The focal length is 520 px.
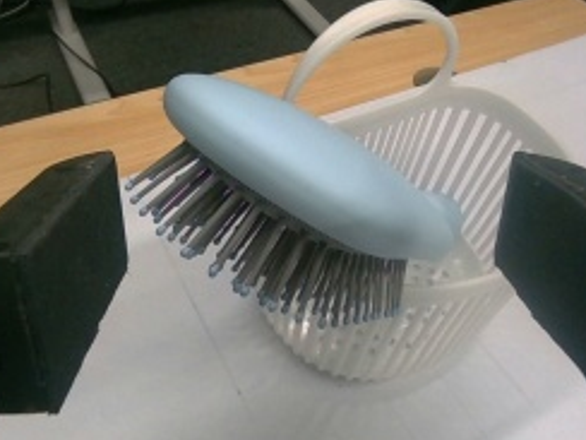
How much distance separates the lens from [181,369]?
245 mm

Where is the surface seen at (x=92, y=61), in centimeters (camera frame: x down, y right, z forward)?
(-44.1, -55.8, 143.7)

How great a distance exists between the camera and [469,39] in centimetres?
48.3

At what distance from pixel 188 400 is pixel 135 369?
0.030 metres

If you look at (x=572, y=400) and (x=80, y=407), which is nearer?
(x=80, y=407)

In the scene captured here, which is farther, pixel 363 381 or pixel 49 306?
pixel 363 381

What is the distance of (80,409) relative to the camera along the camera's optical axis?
228 millimetres

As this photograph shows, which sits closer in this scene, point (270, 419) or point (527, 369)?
point (270, 419)

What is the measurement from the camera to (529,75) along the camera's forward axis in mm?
431

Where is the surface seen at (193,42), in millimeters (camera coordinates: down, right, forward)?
(-542, -305, 1583)

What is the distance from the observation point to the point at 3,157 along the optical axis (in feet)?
1.121

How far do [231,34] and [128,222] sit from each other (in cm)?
146.1

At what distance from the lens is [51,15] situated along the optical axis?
1556mm

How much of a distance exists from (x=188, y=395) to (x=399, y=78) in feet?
1.024

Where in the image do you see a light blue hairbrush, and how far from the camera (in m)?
(306,164), 0.099 m

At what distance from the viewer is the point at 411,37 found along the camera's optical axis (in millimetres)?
480

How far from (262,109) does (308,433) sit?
17.3 cm

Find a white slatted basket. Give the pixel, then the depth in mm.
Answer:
(450, 147), 272 mm

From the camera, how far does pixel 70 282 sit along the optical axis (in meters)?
0.083
